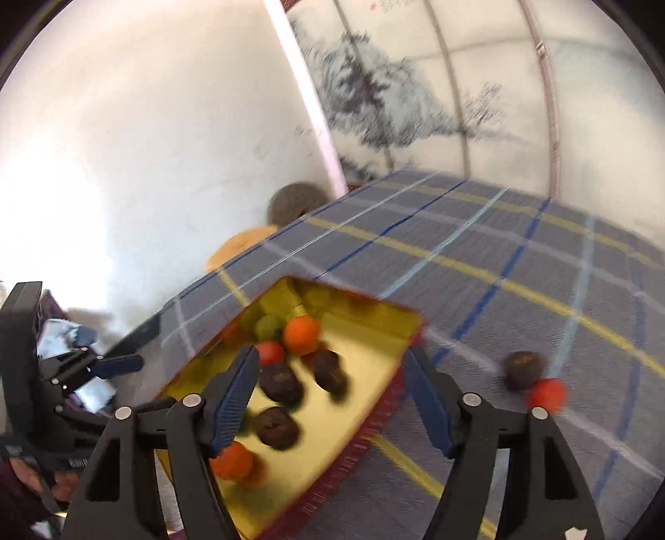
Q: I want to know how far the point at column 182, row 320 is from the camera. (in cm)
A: Approx. 37.9 cm.
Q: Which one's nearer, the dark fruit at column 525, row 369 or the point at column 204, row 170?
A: The dark fruit at column 525, row 369.
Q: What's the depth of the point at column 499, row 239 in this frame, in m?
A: Approx. 0.312 m.
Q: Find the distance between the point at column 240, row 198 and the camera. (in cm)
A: Approx. 152.3 cm.
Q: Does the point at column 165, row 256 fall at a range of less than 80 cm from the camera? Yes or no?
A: No.
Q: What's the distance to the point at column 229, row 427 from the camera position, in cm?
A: Approx. 7.5 cm.
